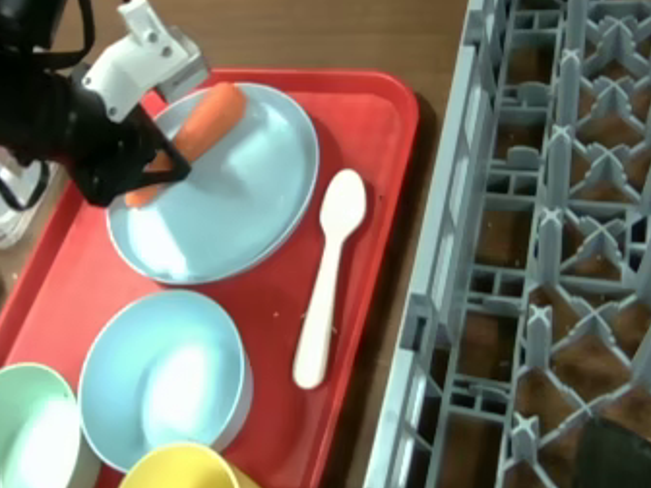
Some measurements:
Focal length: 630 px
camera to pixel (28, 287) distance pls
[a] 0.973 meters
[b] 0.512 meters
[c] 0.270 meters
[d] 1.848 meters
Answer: b
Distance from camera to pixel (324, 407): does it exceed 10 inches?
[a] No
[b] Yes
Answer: b
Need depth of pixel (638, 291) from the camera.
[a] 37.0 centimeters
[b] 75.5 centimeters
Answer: a
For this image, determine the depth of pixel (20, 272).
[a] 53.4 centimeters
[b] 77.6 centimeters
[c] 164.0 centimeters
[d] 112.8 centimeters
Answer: a
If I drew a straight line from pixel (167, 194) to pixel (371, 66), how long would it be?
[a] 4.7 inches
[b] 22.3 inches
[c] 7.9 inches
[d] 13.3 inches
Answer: c
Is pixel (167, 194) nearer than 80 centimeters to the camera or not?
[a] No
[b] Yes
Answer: b
